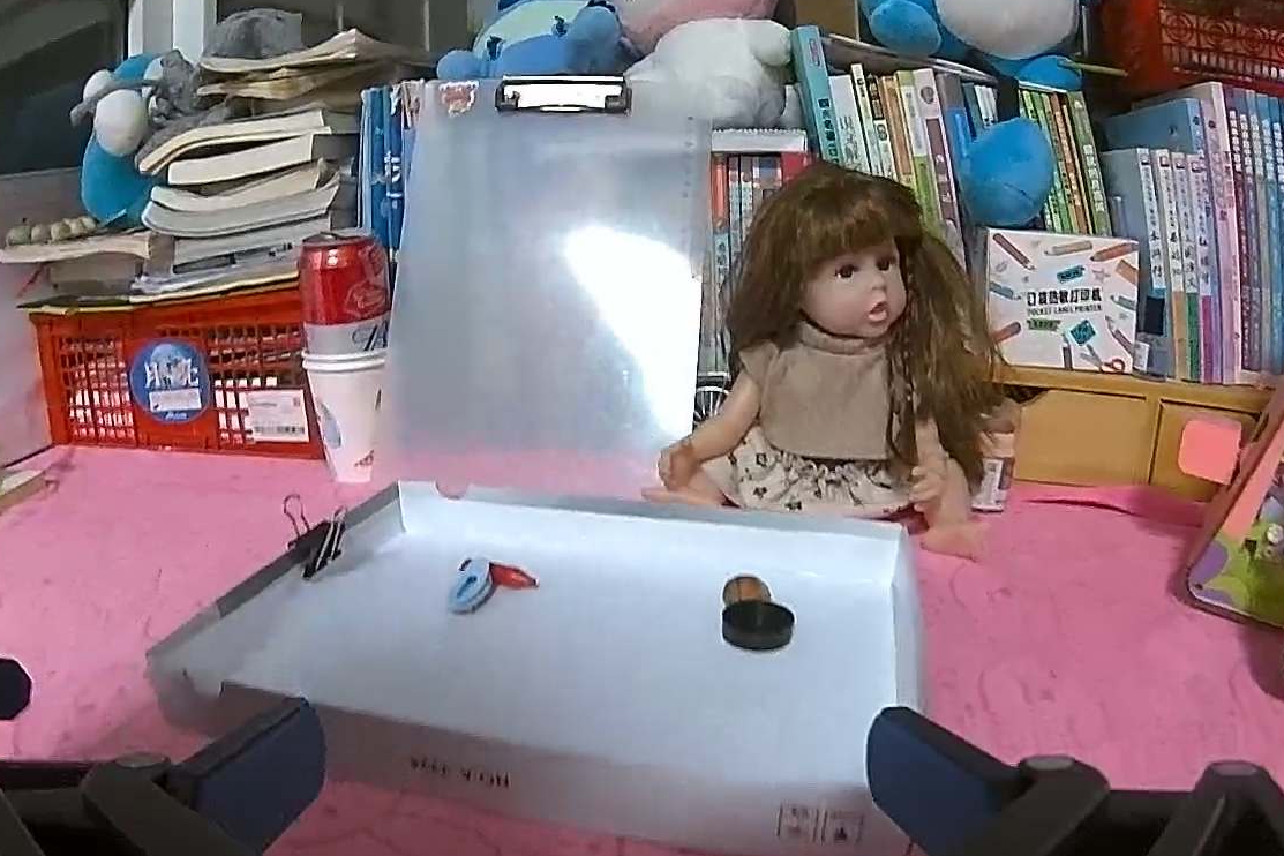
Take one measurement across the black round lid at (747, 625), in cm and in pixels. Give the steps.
Actual span ≈ 3.3 cm
Edges: (722, 625), (794, 625)
Apparent span = 794 - 722 = 72 px
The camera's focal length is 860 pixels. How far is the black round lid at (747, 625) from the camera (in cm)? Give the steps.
Distance from the camera = focal length × actual span / apparent span = 860 × 3.3 / 72 = 39.4 cm
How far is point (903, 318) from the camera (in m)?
0.51
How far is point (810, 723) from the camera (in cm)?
33.3
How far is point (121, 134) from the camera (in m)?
0.66
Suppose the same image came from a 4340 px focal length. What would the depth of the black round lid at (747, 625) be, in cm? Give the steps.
Distance from the camera = focal length × actual span / apparent span = 4340 × 3.3 / 72 = 198.9 cm
